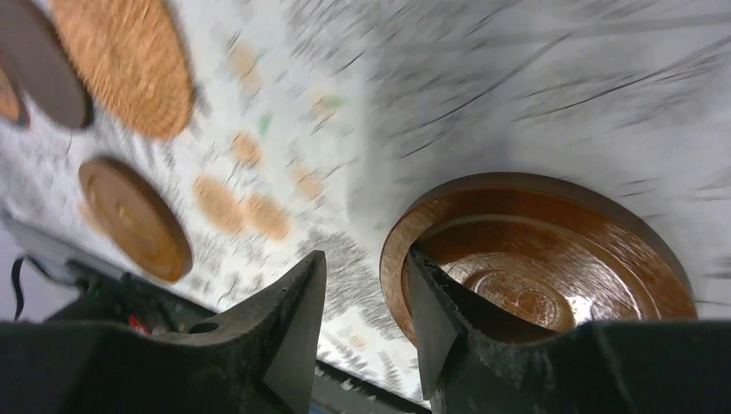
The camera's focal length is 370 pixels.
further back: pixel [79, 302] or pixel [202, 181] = pixel [79, 302]
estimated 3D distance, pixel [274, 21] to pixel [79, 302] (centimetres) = 40.5
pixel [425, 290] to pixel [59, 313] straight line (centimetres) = 44.1
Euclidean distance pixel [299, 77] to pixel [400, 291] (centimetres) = 9.9
